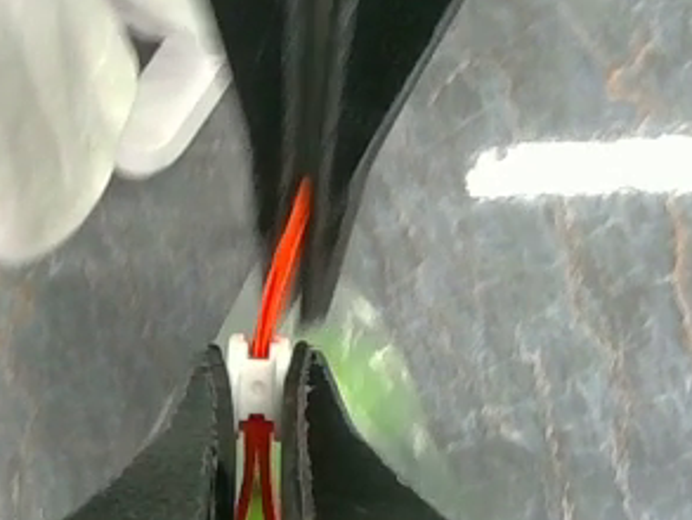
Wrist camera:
| dist the red zipper at <289, 244> to the spot at <638, 277> | 28 cm |
| range to the spot at <508, 135> | 40 cm |
| the red zipper at <289, 244> vs the spot at <492, 410> farther | the spot at <492, 410> |
